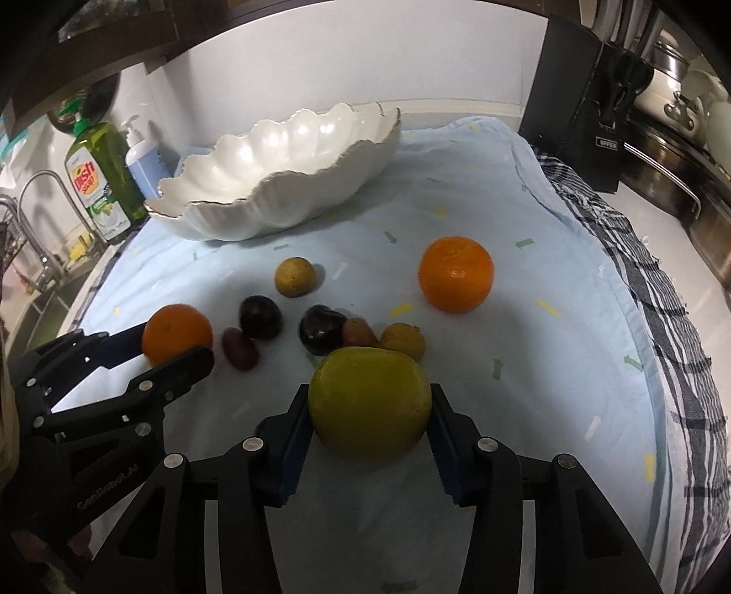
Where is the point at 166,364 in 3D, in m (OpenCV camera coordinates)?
(-0.096, 0.024, 0.107)

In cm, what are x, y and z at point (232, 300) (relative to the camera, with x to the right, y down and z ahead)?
(-10.0, -1.0, 18.9)

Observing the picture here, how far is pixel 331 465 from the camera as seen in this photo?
0.115 meters

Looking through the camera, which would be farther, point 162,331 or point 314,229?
point 314,229

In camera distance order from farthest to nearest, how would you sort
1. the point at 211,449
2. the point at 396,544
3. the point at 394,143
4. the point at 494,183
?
the point at 494,183, the point at 394,143, the point at 211,449, the point at 396,544

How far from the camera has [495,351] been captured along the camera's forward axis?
13.8cm

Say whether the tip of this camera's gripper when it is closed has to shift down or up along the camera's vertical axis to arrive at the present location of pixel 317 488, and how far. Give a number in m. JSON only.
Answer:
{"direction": "down", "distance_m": 0.042}

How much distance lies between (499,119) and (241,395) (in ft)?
1.440

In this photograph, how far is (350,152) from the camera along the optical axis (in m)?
0.168

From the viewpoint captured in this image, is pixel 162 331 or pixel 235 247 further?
pixel 235 247

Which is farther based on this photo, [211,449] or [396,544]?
[211,449]

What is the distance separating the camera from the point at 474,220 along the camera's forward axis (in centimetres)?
20.7

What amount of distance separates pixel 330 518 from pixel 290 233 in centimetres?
21.1

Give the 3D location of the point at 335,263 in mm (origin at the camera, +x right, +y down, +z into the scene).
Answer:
(-24, -36, 194)

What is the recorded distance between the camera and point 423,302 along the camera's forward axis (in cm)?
16.4

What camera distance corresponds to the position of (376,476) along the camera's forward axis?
0.109m

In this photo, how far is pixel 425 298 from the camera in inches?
6.49

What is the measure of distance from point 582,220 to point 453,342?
205mm

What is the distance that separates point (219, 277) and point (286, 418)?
0.165m

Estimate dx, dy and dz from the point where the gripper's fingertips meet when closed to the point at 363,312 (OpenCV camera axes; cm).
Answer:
(-0.4, -3.8, 3.6)

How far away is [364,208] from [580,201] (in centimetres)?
23.4

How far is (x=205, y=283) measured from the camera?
0.207 m

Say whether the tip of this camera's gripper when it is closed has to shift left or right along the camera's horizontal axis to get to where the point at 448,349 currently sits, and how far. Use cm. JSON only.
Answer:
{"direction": "right", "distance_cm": 4.0}

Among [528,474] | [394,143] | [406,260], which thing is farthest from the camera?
[394,143]

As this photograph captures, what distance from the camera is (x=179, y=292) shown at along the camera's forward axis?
206 mm

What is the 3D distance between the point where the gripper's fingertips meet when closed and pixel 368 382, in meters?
0.043

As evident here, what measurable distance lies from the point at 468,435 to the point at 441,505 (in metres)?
0.047
